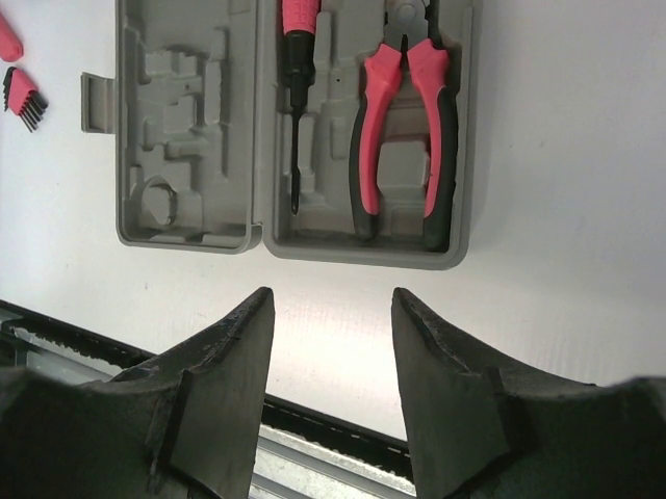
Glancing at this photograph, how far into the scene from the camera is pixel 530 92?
20.9 centimetres

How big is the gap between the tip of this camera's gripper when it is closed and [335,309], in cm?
11.3

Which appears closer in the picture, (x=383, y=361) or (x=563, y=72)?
(x=563, y=72)

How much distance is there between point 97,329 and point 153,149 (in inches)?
6.69

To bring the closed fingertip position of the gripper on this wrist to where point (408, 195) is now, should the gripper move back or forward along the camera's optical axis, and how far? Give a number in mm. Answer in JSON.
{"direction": "forward", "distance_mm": 73}

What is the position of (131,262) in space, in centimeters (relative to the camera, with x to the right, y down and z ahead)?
(-16.7, 1.1, 33.0)

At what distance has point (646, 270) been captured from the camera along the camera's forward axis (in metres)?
0.194

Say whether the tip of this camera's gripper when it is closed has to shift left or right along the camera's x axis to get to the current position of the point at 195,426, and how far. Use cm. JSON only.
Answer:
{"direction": "left", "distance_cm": 2.0}

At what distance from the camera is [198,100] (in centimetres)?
27.7

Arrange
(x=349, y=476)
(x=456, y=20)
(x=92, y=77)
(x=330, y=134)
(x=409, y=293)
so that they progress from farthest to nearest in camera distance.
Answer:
(x=92, y=77)
(x=349, y=476)
(x=330, y=134)
(x=456, y=20)
(x=409, y=293)

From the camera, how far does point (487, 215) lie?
0.724 feet

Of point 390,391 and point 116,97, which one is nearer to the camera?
point 390,391

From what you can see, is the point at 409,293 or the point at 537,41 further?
the point at 537,41

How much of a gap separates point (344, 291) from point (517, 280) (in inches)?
3.96

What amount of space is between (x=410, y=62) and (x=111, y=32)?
260mm

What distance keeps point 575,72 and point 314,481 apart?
28.9 cm

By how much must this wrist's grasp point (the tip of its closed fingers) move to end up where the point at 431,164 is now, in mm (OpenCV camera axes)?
(51, -60, 59)

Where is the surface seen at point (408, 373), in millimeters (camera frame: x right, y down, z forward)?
(20, 35, 113)

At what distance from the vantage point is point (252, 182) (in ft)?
0.826

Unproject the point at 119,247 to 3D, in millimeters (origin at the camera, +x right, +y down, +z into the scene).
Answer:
(-180, -1, 335)

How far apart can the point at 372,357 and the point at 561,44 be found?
200mm

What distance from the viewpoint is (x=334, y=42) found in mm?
233

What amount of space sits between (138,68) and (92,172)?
0.332 feet

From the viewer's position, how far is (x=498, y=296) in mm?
221

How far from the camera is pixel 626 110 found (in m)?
0.193

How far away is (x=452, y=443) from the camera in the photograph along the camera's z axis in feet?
0.242

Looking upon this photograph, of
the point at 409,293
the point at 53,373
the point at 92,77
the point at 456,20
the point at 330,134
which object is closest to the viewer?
the point at 409,293
